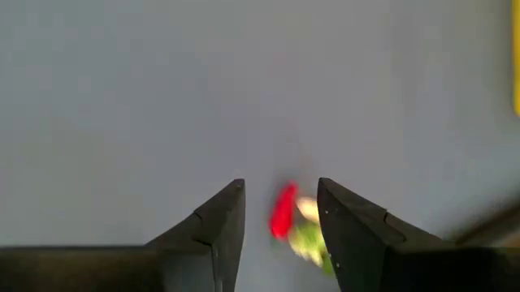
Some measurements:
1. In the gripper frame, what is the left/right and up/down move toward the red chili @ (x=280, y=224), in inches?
Right by 0.2 inches, down by 3.0 inches.
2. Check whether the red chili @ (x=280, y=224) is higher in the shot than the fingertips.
No.
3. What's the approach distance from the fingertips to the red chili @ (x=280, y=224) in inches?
3.0 inches.
